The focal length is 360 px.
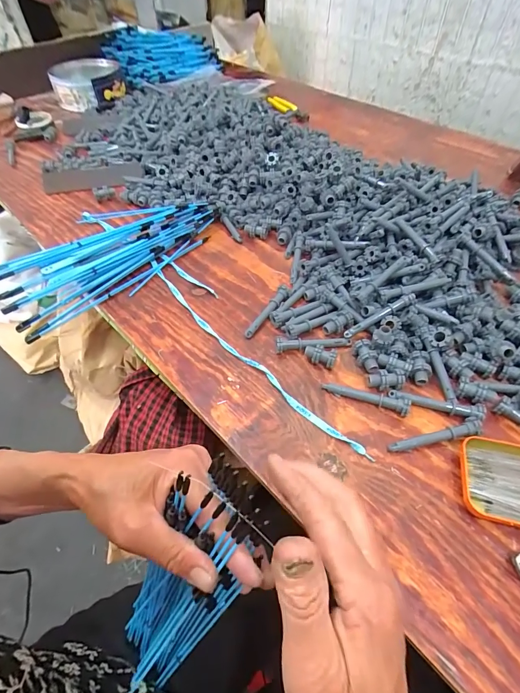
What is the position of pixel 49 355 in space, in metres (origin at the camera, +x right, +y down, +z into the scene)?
(-0.793, 0.035, 1.362)

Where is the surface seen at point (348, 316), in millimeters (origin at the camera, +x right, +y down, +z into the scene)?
(115, -38, 469)

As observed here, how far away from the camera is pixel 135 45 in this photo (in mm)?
1256

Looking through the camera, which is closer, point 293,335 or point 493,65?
point 293,335

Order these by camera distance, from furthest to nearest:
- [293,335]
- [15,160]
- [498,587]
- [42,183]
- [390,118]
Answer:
[390,118]
[15,160]
[42,183]
[293,335]
[498,587]

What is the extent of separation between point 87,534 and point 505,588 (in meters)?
1.068

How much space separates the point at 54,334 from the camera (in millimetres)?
1260

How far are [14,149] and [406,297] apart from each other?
38.60 inches

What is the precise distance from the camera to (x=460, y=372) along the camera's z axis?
415mm

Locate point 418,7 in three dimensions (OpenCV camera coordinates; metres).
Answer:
(0.771, -1.646, 1.752)

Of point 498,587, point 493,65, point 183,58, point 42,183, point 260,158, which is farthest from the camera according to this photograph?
point 493,65

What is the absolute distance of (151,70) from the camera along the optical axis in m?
1.252

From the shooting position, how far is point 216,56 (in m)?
1.483

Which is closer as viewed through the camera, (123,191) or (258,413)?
(258,413)

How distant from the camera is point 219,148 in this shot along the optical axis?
71.5 cm

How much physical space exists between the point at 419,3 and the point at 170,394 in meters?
2.221

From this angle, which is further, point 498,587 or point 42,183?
point 42,183

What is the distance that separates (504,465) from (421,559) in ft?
0.430

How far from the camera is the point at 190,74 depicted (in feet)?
4.493

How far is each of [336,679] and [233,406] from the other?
0.886 feet

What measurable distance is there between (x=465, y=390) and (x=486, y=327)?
0.105 meters

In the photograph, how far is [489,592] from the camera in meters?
0.297

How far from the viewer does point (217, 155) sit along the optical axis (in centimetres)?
69.7
